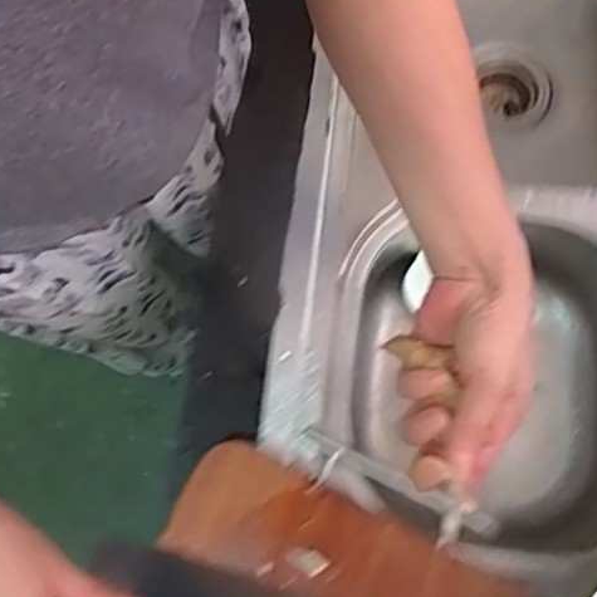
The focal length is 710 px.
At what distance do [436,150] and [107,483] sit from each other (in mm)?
1114

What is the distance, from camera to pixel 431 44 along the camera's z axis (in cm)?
36.5

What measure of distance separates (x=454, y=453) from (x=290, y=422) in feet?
0.606

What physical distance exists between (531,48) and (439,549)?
0.612m

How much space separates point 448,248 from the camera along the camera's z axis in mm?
421

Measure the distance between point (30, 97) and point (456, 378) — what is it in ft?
0.922

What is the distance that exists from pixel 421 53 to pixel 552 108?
53.1cm

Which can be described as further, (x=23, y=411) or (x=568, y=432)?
(x=23, y=411)

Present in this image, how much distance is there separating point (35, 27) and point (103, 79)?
5.9 centimetres

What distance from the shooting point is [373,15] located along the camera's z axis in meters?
0.360

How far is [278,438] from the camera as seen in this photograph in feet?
1.886

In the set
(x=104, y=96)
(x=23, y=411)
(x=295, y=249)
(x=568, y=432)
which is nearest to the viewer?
(x=104, y=96)

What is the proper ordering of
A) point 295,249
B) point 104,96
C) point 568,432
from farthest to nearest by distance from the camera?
point 568,432 > point 295,249 > point 104,96

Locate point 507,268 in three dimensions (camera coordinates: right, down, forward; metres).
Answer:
(0.121, -0.019, 0.407)

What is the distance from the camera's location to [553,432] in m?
0.708

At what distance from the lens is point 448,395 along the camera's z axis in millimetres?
438

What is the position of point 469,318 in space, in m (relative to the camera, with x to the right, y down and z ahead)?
(0.101, 0.009, 0.419)

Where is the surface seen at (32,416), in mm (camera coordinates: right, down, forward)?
(-489, 205, 1370)

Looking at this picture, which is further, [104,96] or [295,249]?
[295,249]

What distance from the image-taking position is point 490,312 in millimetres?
411

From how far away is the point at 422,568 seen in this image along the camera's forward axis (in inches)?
20.97

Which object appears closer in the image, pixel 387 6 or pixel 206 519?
pixel 387 6

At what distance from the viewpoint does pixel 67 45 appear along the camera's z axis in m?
0.290
